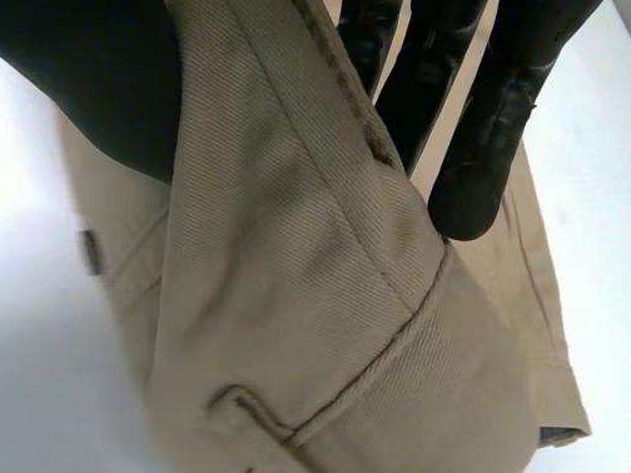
Looking through the camera, point [64, 258] is about 20.2 centimeters away.
In camera coordinates, point [614, 471] has a depth of 35.2 centimeters.
The distance between the lens and point [533, 157] is 41.5 centimeters.
The distance of point [64, 258] from point [533, 157] is about 36.6 centimeters.
